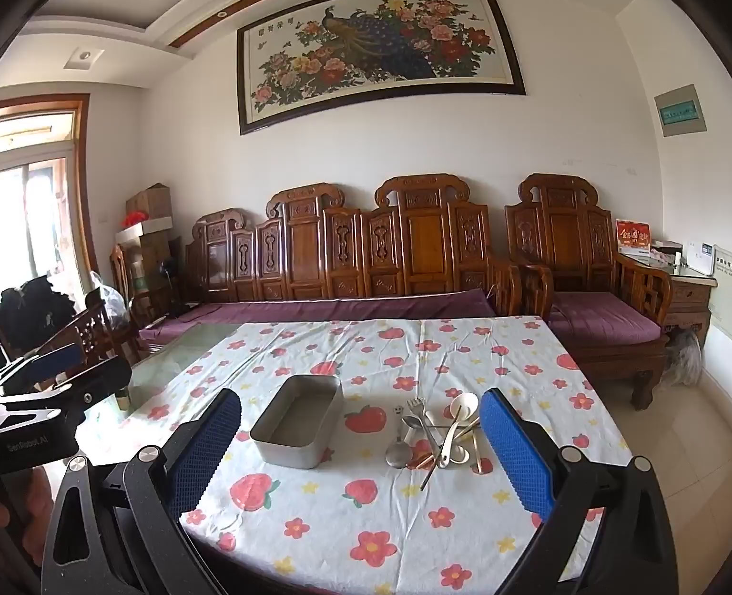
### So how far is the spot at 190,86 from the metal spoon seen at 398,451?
I'd say 274.8 centimeters.

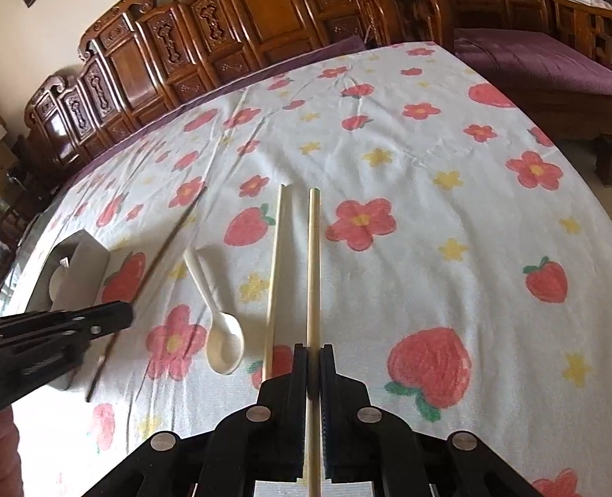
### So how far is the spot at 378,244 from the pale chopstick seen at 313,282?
I'd say 8.3 centimeters.

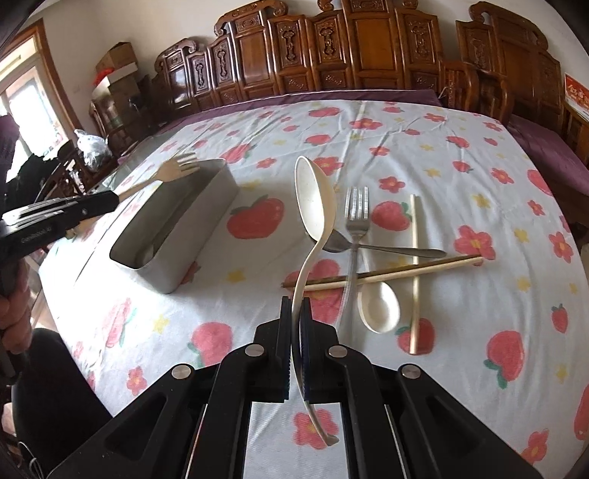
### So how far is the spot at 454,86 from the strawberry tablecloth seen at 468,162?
I'd say 61.8 centimeters.

